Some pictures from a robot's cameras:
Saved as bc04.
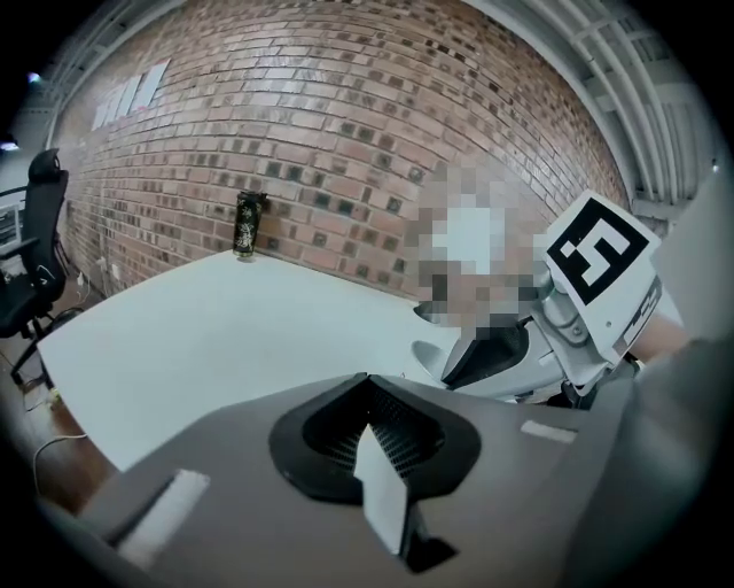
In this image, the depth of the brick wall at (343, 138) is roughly 17.2 inches.
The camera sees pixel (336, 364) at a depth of 10.0 inches.
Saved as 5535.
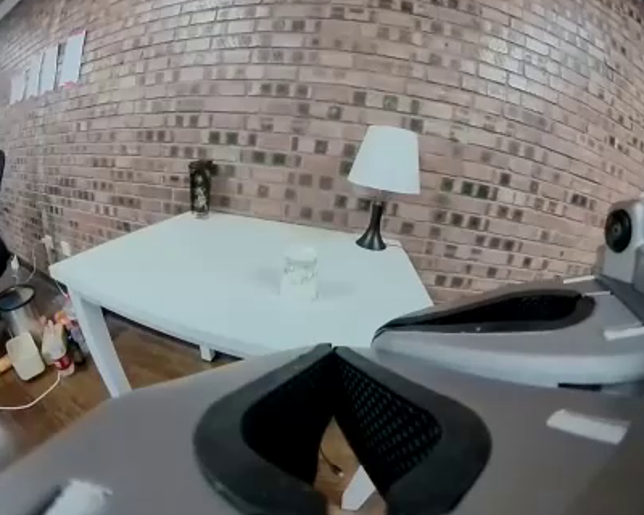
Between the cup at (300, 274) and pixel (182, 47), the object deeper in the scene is pixel (182, 47).
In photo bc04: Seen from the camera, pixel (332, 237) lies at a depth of 21.7 inches.
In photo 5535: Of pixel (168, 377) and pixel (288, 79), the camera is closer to pixel (288, 79).
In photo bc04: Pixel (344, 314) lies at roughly 15.7 inches from the camera.
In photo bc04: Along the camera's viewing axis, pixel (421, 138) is 17.4 inches out.
